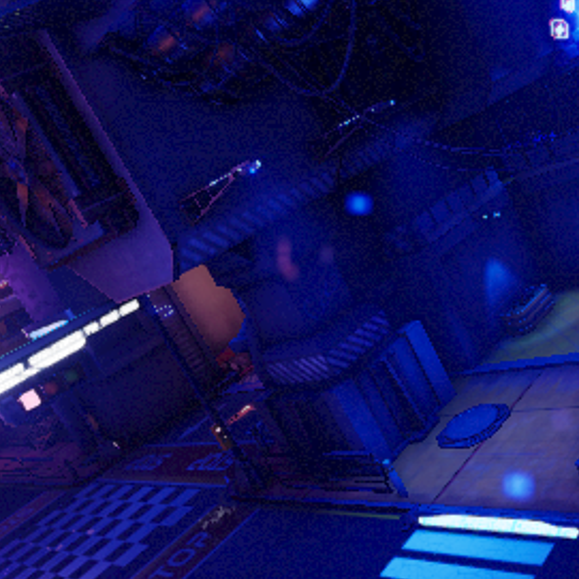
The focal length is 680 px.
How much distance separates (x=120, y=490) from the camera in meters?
30.0

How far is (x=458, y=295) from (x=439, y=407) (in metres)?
3.85

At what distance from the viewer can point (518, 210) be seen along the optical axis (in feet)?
80.3

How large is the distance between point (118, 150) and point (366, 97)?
848 cm

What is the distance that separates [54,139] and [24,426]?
39173 millimetres

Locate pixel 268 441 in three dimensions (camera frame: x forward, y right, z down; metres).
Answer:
(26.25, -0.61, 5.77)

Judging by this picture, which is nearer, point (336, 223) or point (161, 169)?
point (161, 169)

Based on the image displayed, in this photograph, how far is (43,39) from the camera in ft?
50.6

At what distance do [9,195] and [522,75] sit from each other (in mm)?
18646

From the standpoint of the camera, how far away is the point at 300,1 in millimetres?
13578

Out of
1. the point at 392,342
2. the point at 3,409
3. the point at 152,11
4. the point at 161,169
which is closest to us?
the point at 152,11

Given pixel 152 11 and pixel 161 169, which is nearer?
pixel 152 11

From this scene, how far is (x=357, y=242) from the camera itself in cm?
2225

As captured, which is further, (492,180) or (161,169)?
(492,180)

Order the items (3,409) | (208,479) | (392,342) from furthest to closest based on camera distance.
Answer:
(208,479) > (392,342) > (3,409)

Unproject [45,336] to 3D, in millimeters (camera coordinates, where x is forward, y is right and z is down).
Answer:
(19619, -6130, 1298)

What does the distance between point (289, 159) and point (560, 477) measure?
10393 mm

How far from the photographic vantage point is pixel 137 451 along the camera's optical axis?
1352 inches

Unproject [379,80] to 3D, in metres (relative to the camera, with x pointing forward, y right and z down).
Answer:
(21.93, 3.00, -6.62)

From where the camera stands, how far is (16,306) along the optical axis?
2246 inches

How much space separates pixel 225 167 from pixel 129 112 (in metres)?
2.39

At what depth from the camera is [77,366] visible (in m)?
19.9

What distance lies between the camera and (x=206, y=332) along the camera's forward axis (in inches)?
1562
